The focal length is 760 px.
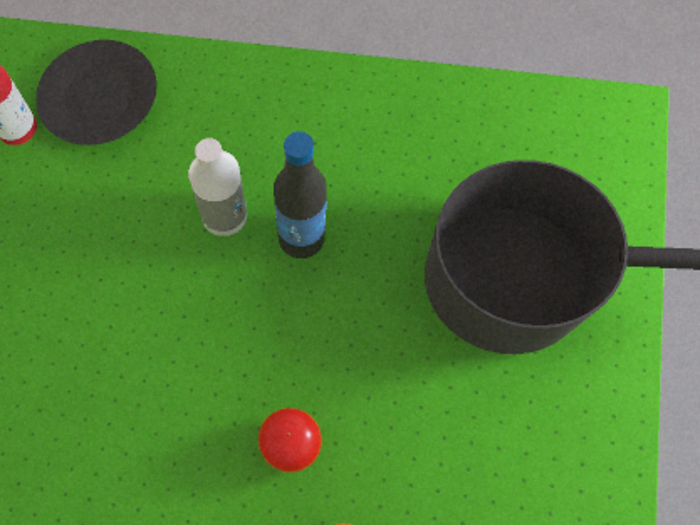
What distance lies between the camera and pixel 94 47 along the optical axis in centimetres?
107.1

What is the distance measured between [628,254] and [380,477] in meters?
0.362

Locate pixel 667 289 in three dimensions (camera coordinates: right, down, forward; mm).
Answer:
(757, 69, 2007)

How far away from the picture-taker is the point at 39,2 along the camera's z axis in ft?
7.470

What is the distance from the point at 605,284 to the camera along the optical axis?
2.980ft

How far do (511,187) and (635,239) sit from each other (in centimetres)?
17.3

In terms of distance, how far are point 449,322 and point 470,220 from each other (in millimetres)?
146

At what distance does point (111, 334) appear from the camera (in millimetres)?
924

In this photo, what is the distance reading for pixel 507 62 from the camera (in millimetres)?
2243

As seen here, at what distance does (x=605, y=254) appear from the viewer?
92.6cm

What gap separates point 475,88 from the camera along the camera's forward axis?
108.2cm

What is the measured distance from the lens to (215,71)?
1078mm

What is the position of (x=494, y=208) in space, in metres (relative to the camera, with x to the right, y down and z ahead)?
(0.177, -0.067, 1.009)

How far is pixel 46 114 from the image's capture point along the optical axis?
1.025 metres

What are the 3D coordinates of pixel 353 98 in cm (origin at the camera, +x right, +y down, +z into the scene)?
(0.1, -22.6, 106.9)
